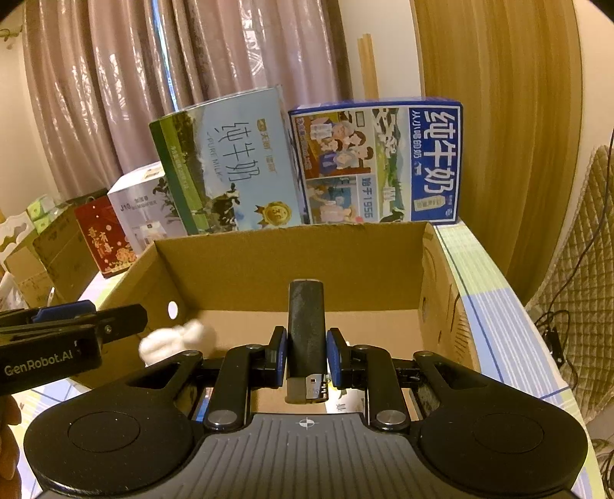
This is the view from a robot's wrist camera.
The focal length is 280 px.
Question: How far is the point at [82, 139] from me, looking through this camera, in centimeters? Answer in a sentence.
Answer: The distance between the lens and the point at [82, 139] is 116.3 centimeters.

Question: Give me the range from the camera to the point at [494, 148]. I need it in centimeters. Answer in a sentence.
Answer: Relative to the camera, the point at [494, 148] sits at a depth of 49.0 centimeters.

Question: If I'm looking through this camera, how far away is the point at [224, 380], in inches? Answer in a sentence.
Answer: The distance between the lens and the point at [224, 380] is 2.9 inches.

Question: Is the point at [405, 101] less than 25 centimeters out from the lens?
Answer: no

